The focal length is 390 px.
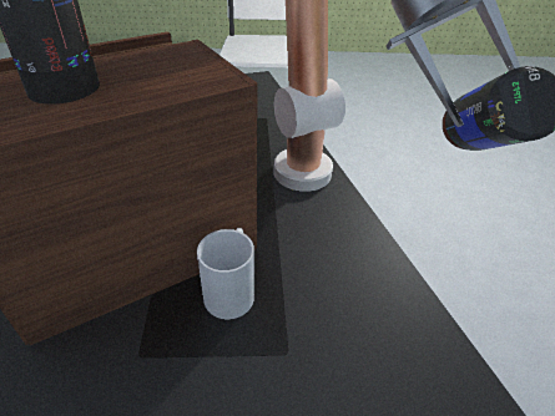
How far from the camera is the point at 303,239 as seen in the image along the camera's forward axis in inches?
29.28

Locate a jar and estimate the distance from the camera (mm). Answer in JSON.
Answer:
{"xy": [508, 110], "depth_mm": 364}

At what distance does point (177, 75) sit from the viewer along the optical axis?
0.52m

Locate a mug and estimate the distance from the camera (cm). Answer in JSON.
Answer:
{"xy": [227, 285], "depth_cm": 55.5}

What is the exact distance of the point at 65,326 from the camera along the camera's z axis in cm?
57.7

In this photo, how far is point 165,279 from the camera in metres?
0.63

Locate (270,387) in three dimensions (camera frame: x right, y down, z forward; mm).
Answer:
(-11, 241, 538)

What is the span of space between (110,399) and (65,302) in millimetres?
148

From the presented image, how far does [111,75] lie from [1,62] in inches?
8.66

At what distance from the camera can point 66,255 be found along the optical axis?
503mm

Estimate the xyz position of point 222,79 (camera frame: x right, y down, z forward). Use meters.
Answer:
(-0.074, -0.175, 0.515)

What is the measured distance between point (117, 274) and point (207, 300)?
14.0 cm

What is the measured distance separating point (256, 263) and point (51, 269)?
0.32 meters

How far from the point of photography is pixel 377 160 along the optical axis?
6.899 ft

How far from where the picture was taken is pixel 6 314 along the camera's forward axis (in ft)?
1.68

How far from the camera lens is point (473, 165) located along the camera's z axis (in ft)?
6.88
